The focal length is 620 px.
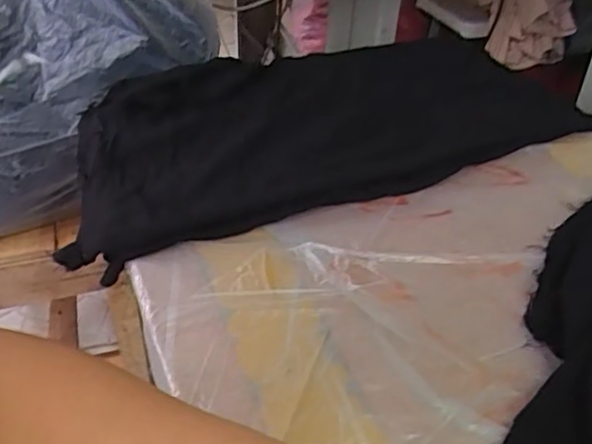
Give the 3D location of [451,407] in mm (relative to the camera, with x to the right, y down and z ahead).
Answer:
(97, 116, 390)

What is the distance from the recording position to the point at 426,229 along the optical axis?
20.49 inches

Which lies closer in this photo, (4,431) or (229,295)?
(4,431)

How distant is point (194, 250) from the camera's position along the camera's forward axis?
490 millimetres

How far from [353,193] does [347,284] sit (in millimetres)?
118

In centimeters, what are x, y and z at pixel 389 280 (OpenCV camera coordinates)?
(7.1, 4.5, 47.4)

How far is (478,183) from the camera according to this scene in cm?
58.0

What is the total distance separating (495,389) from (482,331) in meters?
0.05

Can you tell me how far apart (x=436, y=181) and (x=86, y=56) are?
410 mm

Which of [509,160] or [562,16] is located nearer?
[509,160]

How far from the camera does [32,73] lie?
0.69 m

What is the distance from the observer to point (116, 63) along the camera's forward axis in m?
0.68

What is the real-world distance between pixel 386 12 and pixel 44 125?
60.5 cm

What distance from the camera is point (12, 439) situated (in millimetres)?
227

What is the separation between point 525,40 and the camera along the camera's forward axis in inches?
49.49

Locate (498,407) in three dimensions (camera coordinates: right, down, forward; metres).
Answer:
(0.126, 0.116, 0.392)

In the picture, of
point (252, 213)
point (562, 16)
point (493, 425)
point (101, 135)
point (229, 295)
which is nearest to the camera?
point (493, 425)

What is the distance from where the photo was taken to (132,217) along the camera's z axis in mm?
499

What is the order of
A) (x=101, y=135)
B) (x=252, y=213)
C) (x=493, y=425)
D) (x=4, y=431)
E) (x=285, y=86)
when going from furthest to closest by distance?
(x=285, y=86)
(x=101, y=135)
(x=252, y=213)
(x=493, y=425)
(x=4, y=431)

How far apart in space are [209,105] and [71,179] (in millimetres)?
210

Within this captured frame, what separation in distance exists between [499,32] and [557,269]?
3.002 feet

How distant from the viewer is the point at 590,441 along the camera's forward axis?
35.7cm

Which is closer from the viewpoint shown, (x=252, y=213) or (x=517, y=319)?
(x=517, y=319)
